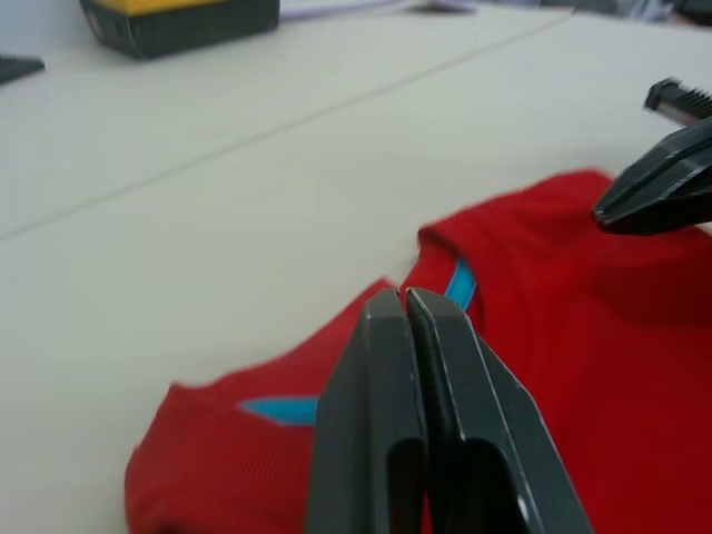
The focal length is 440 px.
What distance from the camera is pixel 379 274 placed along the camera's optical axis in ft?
0.624

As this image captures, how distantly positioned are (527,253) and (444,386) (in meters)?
0.132

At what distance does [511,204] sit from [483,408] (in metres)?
0.160

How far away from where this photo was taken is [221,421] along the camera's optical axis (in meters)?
0.113

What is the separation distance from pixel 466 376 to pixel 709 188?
14.4 centimetres

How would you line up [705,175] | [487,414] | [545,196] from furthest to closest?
1. [545,196]
2. [705,175]
3. [487,414]

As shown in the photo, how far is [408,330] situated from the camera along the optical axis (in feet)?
0.235

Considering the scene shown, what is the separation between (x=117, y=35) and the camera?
1.551 feet

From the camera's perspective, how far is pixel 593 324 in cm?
15.7

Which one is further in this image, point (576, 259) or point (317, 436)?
point (576, 259)

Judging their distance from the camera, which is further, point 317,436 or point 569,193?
point 569,193

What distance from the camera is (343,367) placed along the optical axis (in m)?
0.070

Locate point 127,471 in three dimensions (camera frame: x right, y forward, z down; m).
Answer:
(-0.060, 0.114, 0.054)

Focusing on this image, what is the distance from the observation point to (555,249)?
0.181m

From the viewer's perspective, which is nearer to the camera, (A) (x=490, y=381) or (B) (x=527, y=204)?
(A) (x=490, y=381)

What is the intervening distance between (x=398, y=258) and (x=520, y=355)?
0.236 ft

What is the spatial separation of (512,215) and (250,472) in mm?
150

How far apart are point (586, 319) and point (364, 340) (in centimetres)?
12.1

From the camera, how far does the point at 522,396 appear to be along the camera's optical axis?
6.3cm

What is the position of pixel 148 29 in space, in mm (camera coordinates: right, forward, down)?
(-215, 449, -246)

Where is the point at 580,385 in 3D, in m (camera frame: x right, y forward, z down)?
(0.073, 0.140, 0.039)

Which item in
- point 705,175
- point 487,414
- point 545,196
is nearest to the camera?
point 487,414

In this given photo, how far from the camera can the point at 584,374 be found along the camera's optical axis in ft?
0.468
